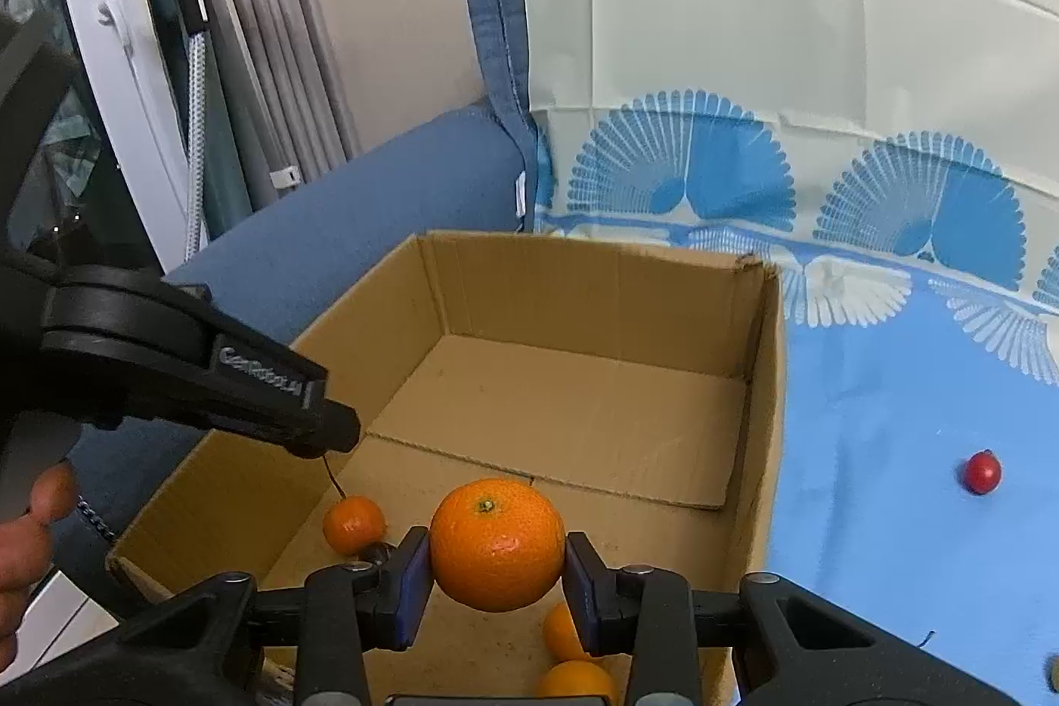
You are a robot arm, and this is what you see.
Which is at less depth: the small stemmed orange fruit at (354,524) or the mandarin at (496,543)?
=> The mandarin
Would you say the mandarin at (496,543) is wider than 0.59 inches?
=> Yes
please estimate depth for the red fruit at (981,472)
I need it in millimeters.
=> About 295 millimeters
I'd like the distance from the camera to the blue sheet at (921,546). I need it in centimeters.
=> About 29.0 centimeters
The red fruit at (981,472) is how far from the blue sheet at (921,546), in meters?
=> About 0.082 meters
